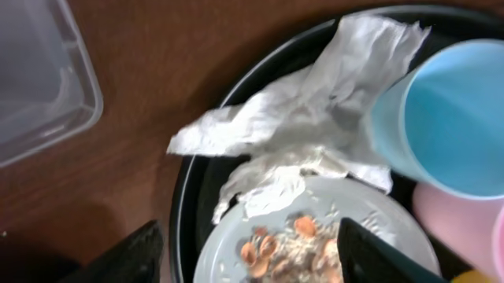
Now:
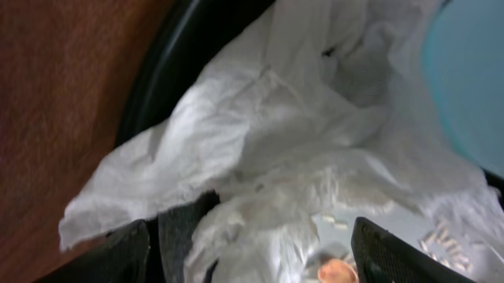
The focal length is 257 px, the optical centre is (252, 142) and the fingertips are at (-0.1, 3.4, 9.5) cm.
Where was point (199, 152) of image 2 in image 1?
[253, 126]
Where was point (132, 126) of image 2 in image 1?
[221, 101]
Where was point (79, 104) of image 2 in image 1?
[184, 85]
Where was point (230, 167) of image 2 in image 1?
[264, 141]
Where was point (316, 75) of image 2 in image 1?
[322, 106]
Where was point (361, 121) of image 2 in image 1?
[341, 136]
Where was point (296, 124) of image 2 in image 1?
[306, 128]
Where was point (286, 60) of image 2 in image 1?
[310, 94]
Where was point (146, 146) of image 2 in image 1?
[226, 113]
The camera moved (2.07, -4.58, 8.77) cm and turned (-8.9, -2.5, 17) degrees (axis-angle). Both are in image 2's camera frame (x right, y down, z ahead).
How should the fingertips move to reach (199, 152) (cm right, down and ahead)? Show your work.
Same point in image 1: (253, 126)
Lens distortion: small
Corrected for the turn = (253, 126) rotated by (8.9, 2.5, -17) degrees = (253, 85)
Parallax in y = 85 - 152 = -67 px
Pixels from centre = 85 - 142 = -57 px
Depth = (focal length * move down - pixels from centre * move ahead) / parallax = (257 * (-4.58) - (-57) * 8.77) / (-67) = (-1177.06 - (-499.89)) / (-67) = -677.17 / (-67) = 10.1 cm
Right of the camera = (x - centre x) * depth / focal length = (199 - 252) * 10.1 / 257 = -2.1 cm
Down from the camera = (y - centre y) * depth / focal length = (152 - 142) * 10.1 / 257 = 0.4 cm
Offset = (right, down, depth) - fingertips = (-2.1, 0.4, 10.1) - (-0.1, 3.4, 9.5) = (-2.0, -3.0, 0.6) cm
Between the fingers? no
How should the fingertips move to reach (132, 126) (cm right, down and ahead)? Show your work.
Same point in image 1: (221, 101)
Lens distortion: small
Corrected for the turn = (221, 101) rotated by (8.9, 2.5, -17) degrees = (214, 69)
Parallax in x = 214 - 132 = 82 px
Pixels from centre = 214 - 252 = -38 px
Depth = (focal length * move right - pixels from centre * move ahead) / parallax = (257 * 2.07 - (-38) * 8.77) / 82 = (531.99 - (-333.26)) / 82 = 865.25 / 82 = 10.6 cm
Right of the camera = (x - centre x) * depth / focal length = (132 - 252) * 10.6 / 257 = -4.9 cm
Down from the camera = (y - centre y) * depth / focal length = (126 - 142) * 10.6 / 257 = -0.7 cm
Offset = (right, down, depth) - fingertips = (-4.9, -0.7, 10.6) - (-0.1, 3.4, 9.5) = (-4.8, -4.1, 1.1) cm
Between the fingers? no
